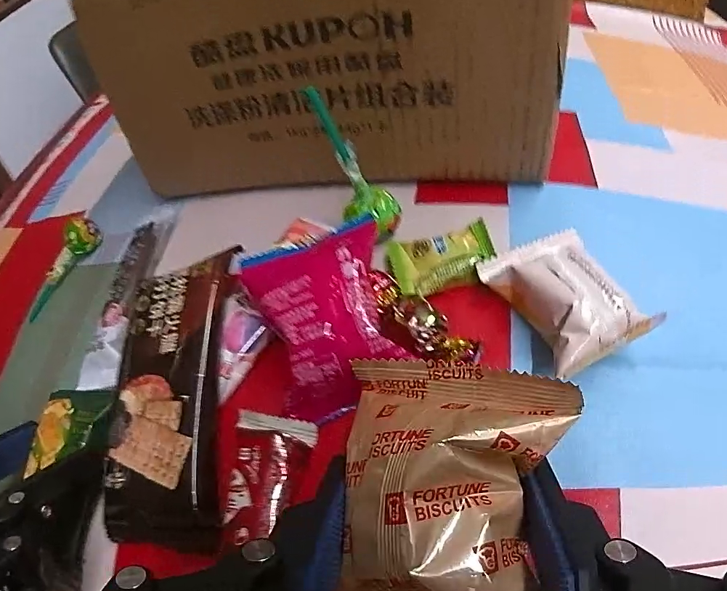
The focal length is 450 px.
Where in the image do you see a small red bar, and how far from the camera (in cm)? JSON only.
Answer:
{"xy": [265, 478], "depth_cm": 13.1}

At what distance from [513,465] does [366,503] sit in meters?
0.034

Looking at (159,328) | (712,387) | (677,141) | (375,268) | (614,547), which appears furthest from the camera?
(677,141)

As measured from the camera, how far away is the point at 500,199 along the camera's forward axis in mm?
211

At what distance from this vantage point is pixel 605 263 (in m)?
0.178

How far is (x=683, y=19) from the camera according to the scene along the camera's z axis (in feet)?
1.275

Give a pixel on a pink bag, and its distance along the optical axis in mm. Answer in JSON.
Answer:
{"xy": [323, 311], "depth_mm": 148}

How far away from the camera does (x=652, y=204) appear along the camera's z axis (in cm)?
19.6

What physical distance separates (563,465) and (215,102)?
217 millimetres

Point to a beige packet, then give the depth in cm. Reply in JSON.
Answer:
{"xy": [577, 303], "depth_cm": 13.6}

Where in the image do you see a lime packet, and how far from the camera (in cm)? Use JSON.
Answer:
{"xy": [443, 256], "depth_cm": 17.8}

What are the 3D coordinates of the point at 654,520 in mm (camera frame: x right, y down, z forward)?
(94, 73, 111)

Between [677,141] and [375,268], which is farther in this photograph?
[677,141]

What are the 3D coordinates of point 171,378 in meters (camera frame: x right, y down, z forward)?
(-0.074, 0.029, 0.157)

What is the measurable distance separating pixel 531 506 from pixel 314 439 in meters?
0.076

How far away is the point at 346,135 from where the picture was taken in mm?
205

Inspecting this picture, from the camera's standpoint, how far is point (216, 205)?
0.249 m

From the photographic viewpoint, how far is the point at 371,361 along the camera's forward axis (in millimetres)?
124

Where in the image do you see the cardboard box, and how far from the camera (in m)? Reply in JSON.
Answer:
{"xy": [345, 56], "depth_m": 0.171}

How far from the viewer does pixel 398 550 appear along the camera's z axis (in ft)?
0.258

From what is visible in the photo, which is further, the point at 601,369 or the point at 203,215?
the point at 203,215

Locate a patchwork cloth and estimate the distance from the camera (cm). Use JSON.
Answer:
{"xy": [723, 253], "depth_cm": 17.0}

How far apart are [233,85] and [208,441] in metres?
0.155
